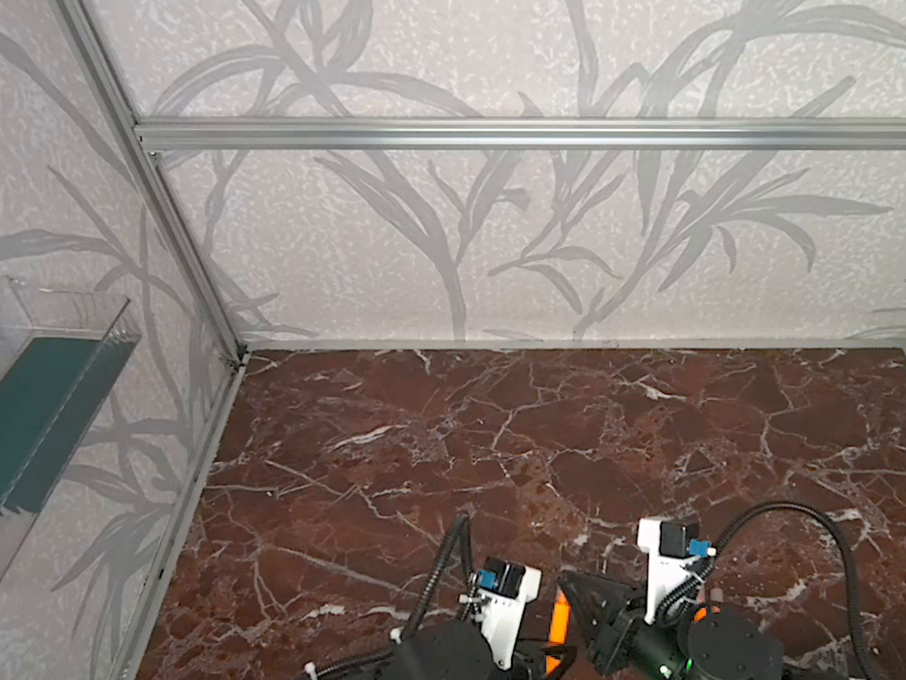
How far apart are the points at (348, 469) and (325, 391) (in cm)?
16.9
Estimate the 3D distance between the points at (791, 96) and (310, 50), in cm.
61.5
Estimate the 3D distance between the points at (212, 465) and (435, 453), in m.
0.330
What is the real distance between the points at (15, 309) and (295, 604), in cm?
46.4
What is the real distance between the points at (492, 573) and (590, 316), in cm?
67.3
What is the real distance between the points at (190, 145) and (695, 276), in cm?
75.8
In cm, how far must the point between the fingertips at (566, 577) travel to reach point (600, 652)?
9.5
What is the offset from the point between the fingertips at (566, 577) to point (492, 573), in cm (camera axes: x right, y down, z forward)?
-6.7, -2.0, -7.0
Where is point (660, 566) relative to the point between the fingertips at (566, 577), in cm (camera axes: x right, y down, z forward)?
8.2, -2.6, -7.2
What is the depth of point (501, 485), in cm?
106.6
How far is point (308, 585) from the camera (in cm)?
96.5
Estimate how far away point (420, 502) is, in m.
1.049
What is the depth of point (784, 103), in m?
0.964
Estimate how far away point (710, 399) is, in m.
1.170
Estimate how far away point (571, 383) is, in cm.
119.2
